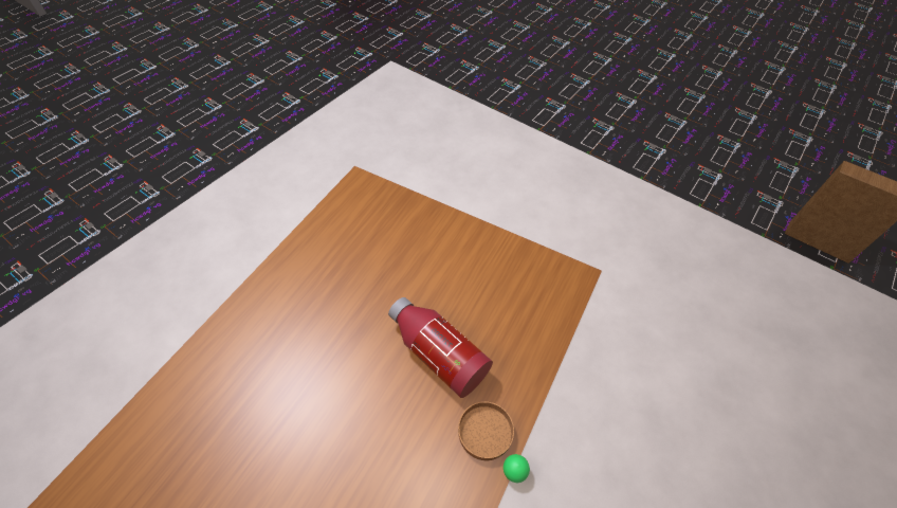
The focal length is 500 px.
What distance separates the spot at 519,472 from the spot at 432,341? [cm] ~16 centimeters.
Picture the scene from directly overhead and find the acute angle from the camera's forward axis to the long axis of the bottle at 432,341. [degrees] ~47 degrees.
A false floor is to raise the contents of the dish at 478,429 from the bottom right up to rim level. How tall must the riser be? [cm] ~1 centimeter.
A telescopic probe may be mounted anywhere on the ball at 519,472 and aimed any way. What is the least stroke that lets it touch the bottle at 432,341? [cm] ~8 centimeters.
